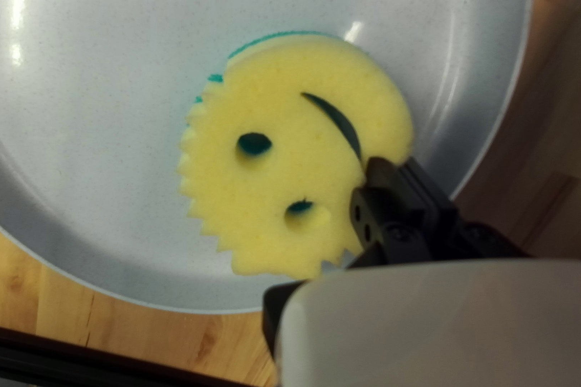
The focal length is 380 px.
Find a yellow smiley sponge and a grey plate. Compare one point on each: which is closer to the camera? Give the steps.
Yellow smiley sponge: at (272, 168), depth ≈ 14.8 cm
Grey plate: at (49, 86), depth ≈ 17.7 cm
Compare the depths: 14.8 < 17.7
Closer: yellow smiley sponge
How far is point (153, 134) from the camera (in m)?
0.186
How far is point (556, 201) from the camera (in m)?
0.199
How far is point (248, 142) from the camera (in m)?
0.154
